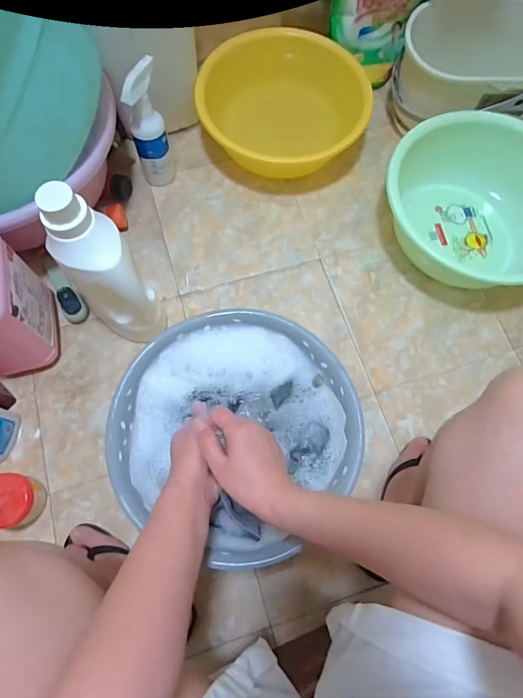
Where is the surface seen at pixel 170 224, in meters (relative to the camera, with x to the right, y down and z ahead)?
(-0.172, -0.236, 0.794)

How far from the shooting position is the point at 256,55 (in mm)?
733

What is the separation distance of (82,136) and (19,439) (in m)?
0.46

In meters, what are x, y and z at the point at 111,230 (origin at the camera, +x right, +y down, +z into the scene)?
(-0.195, -0.154, 0.547)

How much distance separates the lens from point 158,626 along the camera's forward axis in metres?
0.29

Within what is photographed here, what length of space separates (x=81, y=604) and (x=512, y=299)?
81.9 centimetres

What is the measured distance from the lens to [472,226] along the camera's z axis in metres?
0.83

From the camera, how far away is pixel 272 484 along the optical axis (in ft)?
1.24

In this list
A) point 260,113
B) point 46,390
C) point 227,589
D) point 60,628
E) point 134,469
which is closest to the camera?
point 60,628

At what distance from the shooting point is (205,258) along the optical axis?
31.02 inches

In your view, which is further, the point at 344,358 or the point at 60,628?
the point at 344,358

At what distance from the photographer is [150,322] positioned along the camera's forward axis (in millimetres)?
674

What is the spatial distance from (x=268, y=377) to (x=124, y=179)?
19.69 inches

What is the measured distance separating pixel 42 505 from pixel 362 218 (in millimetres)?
742

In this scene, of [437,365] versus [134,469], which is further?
[437,365]

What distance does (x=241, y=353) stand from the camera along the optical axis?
529 mm

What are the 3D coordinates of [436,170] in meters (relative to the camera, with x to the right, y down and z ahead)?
(0.340, -0.346, 0.815)

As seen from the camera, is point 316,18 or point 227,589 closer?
point 227,589

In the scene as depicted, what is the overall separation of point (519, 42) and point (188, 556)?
3.312ft

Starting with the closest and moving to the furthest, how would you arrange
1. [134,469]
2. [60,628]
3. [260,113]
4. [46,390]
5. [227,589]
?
[60,628] < [134,469] < [227,589] < [46,390] < [260,113]

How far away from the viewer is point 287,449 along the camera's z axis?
50.5cm

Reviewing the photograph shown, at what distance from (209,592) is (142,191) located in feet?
2.29

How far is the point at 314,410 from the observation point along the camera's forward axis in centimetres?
51.9
